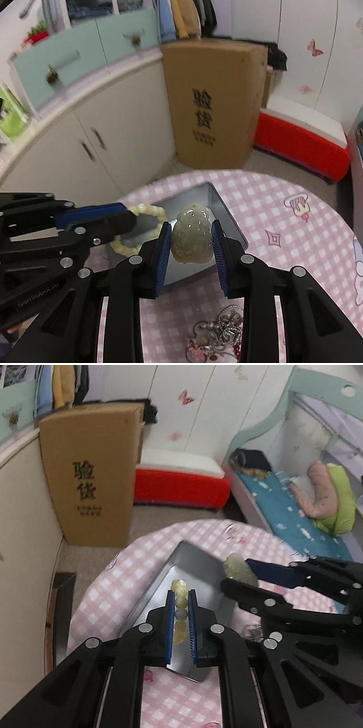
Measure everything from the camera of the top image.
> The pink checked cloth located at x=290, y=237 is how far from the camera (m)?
0.211 meters.
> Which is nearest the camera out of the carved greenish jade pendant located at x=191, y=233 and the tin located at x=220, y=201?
The carved greenish jade pendant.
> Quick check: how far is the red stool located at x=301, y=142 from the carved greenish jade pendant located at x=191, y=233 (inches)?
46.8 inches.
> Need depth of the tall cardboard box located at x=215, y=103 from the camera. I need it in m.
0.746 meters.
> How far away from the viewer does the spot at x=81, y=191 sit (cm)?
66.6 centimeters.
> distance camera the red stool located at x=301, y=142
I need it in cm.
93.9 centimeters.
